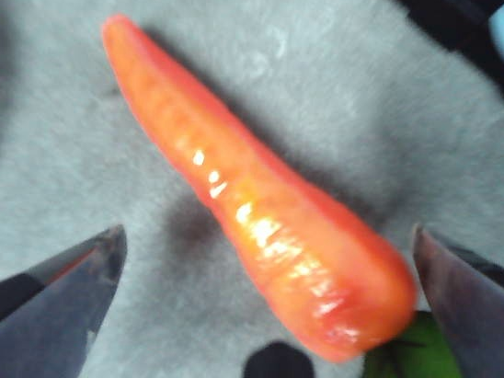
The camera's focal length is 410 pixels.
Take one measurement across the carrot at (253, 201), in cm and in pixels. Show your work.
Physical size: about 13.0 cm
Endpoints: (107, 55), (390, 338)
Apparent size = sqrt((390 - 107)^2 + (338 - 55)^2) = 400 px
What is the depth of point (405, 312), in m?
0.113
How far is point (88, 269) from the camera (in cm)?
10.6
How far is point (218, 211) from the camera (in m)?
0.132
